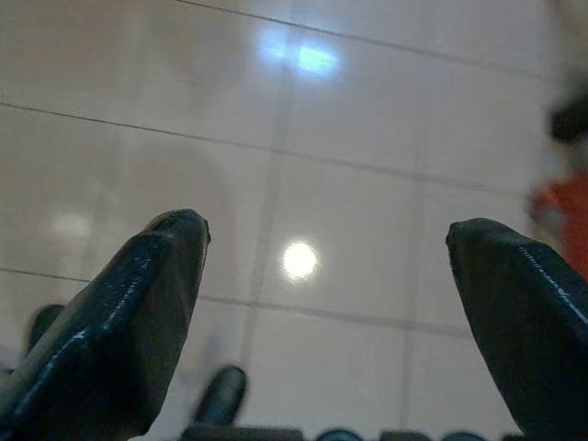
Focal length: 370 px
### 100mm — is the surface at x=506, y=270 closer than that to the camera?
yep

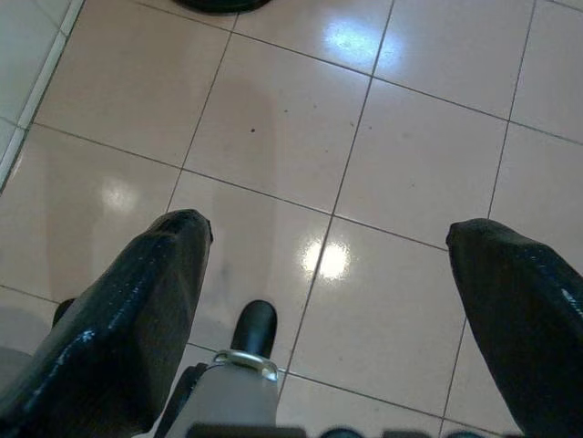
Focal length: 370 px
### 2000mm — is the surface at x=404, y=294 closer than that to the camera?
yep

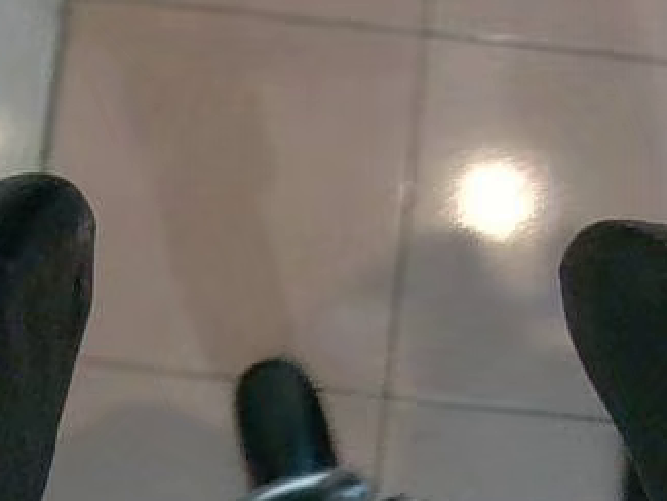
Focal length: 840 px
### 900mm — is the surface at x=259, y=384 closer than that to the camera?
yep

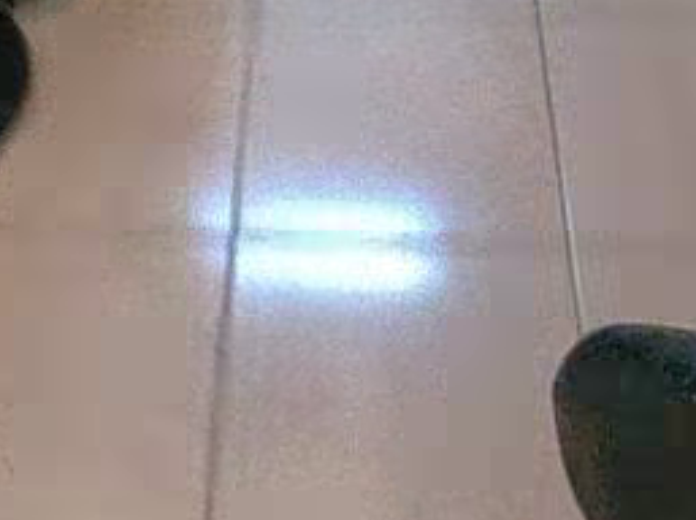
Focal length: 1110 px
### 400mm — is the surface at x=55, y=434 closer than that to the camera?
nope

